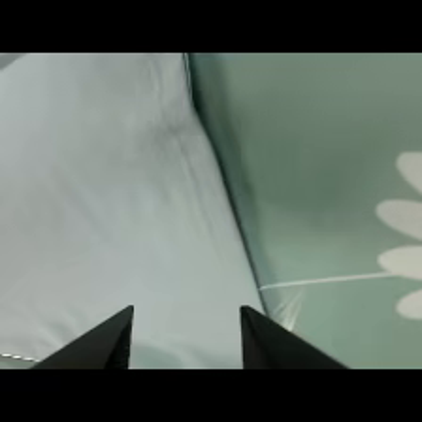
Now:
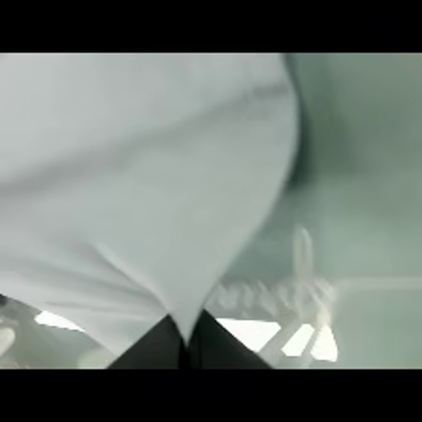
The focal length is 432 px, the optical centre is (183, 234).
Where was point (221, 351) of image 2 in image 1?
on the gripper
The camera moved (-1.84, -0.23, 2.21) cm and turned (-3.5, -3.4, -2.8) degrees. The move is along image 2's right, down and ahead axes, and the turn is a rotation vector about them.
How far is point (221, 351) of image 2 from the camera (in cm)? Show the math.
Same point in image 1: it moves with the camera, so can't triangulate
Estimated depth ~ 14.3 cm
